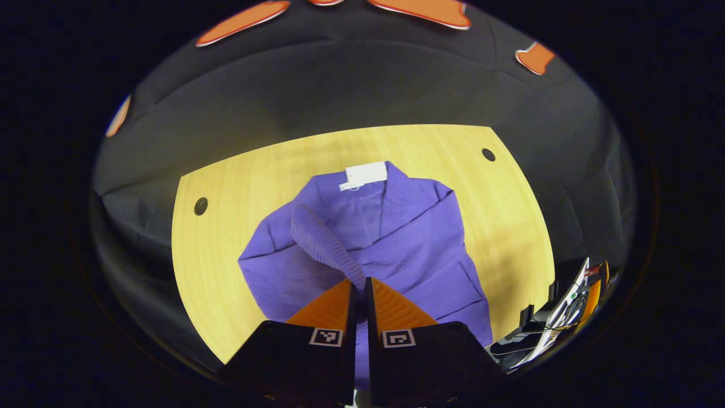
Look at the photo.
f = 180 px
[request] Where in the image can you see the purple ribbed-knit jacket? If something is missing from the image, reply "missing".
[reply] <396, 238>
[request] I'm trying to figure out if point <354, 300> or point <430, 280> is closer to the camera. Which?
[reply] Point <354, 300>
